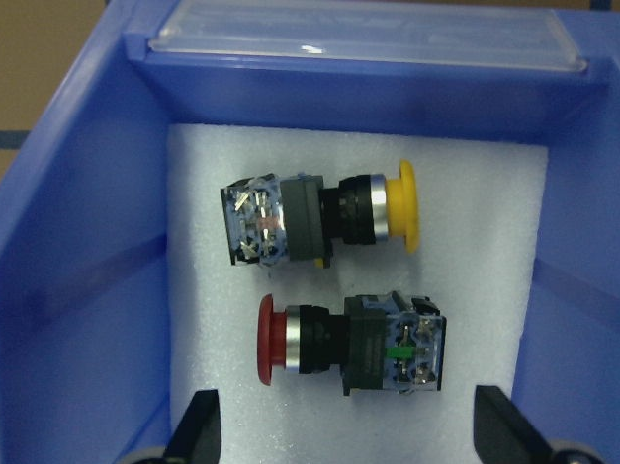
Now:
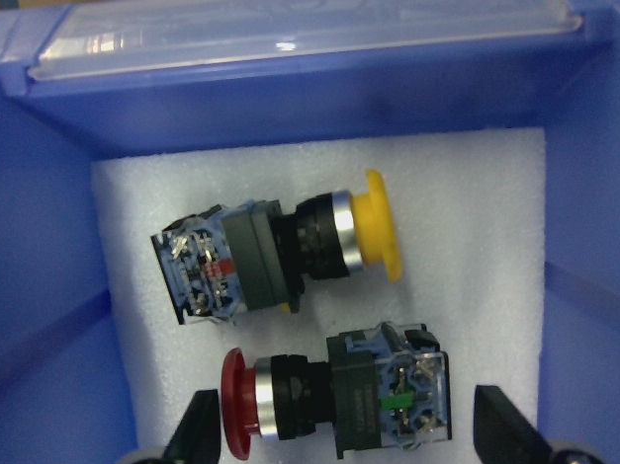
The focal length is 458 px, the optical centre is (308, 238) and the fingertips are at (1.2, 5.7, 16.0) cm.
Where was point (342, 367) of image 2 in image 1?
[359, 317]
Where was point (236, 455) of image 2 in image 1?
[263, 381]
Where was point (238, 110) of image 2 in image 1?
[304, 97]
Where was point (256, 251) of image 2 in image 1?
[304, 212]
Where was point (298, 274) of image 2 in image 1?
[330, 239]
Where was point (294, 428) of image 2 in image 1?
[312, 365]
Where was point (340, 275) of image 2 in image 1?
[368, 243]
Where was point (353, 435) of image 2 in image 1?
[360, 376]
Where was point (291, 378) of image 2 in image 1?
[316, 322]
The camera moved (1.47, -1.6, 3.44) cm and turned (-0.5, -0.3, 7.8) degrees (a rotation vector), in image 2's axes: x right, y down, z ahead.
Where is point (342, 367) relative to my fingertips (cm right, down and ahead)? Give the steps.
Same point in image 1: (359, 317)
Lens distortion: small
With the camera's turn undone = (359, 317) rotated by (0.5, 0.3, -7.8) degrees = (371, 305)
Parallax in y = 305 - 367 = -62 px
Pixels from centre = 305 - 238 = 67 px
Depth = (focal length * move down - pixels from centre * move ahead) / parallax = (458 * (-1.6) - 67 * 3.44) / (-62) = (-732.8 - 230.48) / (-62) = -963.28 / (-62) = 15.5 cm
Right of the camera = (x - centre x) * depth / focal length = (342 - 308) * 15.5 / 458 = 1.2 cm
Down from the camera = (y - centre y) * depth / focal length = (367 - 238) * 15.5 / 458 = 4.4 cm
Offset = (right, down, depth) - fingertips = (1.2, 4.4, 15.5) - (1.2, 5.7, 16.0) = (0.0, -1.3, -0.5) cm
Between the fingers? maybe
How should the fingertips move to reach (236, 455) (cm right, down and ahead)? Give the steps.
Same point in image 1: (263, 381)
Lens distortion: small
With the camera's turn undone = (263, 381) rotated by (0.5, 0.3, -7.8) degrees = (285, 381)
Parallax in y = 381 - 455 = -74 px
Pixels from centre = 381 - 238 = 143 px
Depth = (focal length * move down - pixels from centre * move ahead) / parallax = (458 * (-1.6) - 143 * 3.44) / (-74) = (-732.8 - 491.92) / (-74) = -1224.72 / (-74) = 16.6 cm
Right of the camera = (x - centre x) * depth / focal length = (236 - 308) * 16.6 / 458 = -2.6 cm
Down from the camera = (y - centre y) * depth / focal length = (455 - 238) * 16.6 / 458 = 7.9 cm
Offset = (right, down, depth) - fingertips = (-2.6, 7.9, 16.6) - (1.2, 5.7, 16.0) = (-3.8, 2.2, 0.6) cm
Between the fingers? no
